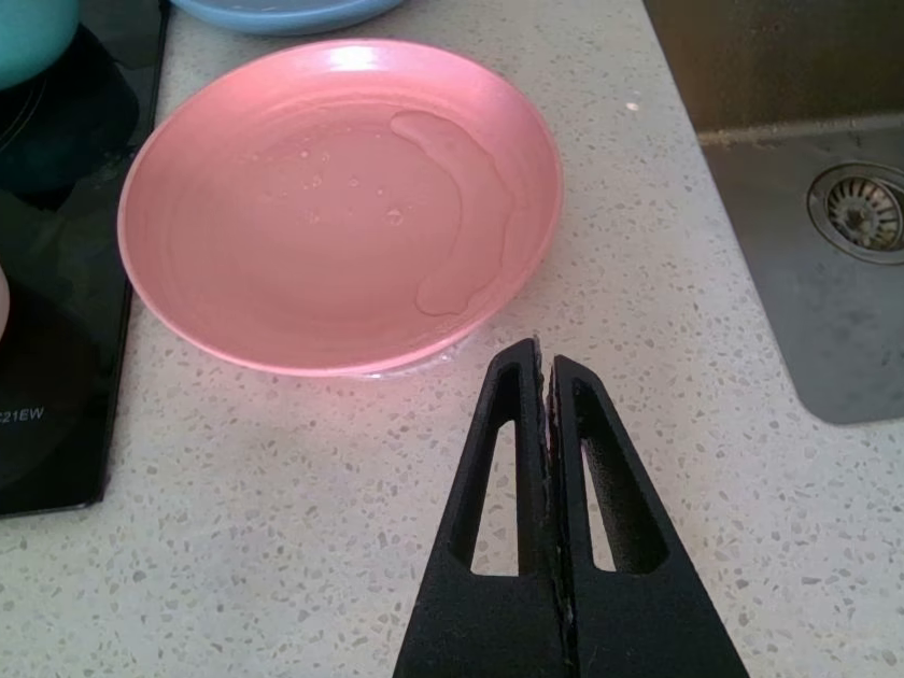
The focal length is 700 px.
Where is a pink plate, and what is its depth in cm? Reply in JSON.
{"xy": [341, 206], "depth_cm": 35.7}
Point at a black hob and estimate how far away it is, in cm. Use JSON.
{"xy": [34, 143], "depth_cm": 38.3}
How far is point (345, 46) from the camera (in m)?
0.381
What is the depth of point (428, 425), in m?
0.297
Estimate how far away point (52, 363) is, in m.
0.312
